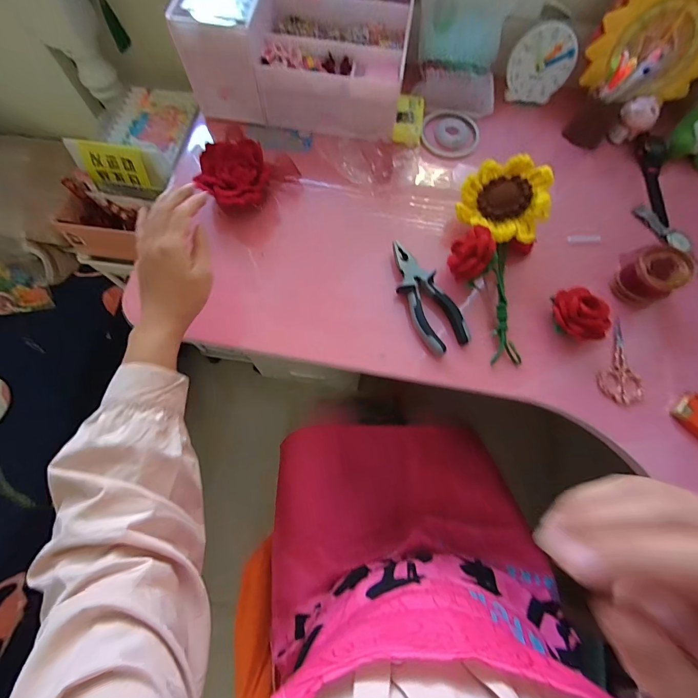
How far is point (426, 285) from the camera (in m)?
0.43
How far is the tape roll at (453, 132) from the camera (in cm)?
54.0
